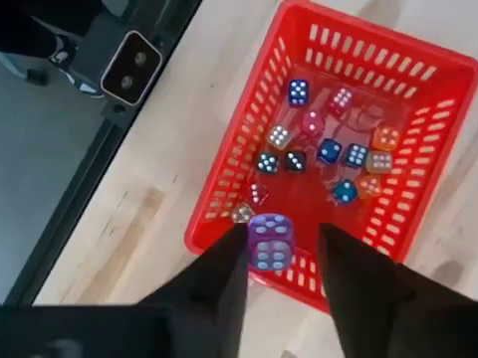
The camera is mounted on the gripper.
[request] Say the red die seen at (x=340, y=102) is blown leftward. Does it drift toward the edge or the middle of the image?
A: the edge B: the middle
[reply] B: the middle
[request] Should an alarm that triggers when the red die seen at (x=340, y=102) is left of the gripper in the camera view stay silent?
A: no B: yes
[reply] B: yes
